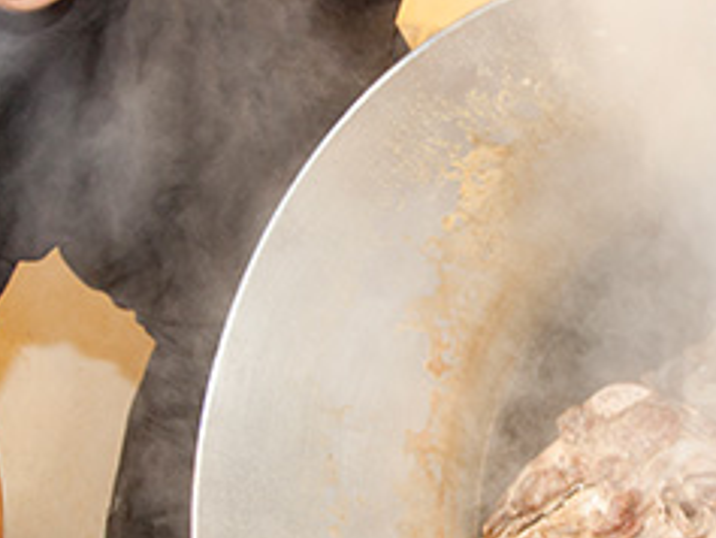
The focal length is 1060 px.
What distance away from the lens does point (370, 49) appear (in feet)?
5.03

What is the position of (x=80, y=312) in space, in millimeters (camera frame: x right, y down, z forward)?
(-586, 94, 2392)

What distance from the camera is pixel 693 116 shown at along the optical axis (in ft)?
3.84

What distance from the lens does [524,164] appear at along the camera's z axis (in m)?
1.24

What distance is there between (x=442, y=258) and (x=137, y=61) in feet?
1.58

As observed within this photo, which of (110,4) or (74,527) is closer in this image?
(110,4)

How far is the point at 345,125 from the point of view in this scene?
1.08 metres

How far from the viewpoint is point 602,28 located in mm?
1002

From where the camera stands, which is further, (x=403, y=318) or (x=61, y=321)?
(x=61, y=321)

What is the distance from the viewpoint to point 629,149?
1.25 m

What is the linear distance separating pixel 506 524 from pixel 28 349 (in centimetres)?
130

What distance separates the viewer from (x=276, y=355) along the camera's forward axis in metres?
1.13

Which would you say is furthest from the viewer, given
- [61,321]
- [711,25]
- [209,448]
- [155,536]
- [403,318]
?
[61,321]

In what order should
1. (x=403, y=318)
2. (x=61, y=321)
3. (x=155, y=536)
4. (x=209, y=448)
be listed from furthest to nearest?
(x=61, y=321), (x=155, y=536), (x=403, y=318), (x=209, y=448)

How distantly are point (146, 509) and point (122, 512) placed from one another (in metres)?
0.04

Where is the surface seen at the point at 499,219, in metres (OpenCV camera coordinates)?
(0.18, -0.06, 1.29)

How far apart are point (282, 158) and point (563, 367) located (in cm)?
48

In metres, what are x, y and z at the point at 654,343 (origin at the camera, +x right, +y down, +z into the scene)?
(0.41, 0.10, 1.43)

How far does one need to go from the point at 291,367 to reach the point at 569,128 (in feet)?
1.34

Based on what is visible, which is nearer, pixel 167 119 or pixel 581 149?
pixel 581 149

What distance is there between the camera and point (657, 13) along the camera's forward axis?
0.92 meters

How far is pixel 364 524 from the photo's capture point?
1257 millimetres

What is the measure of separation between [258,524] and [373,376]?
0.74 ft
